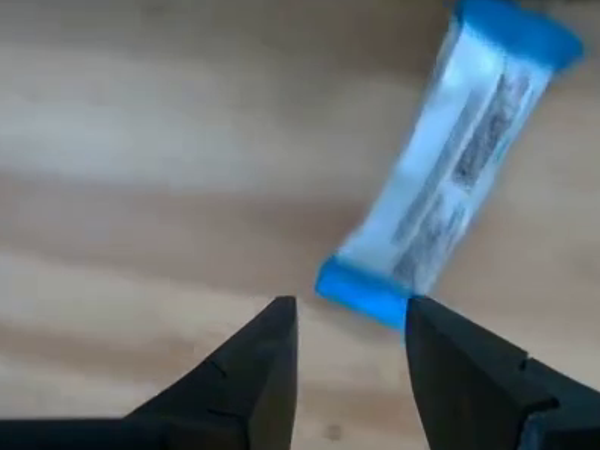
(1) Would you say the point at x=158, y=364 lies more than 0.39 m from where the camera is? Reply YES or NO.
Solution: NO.
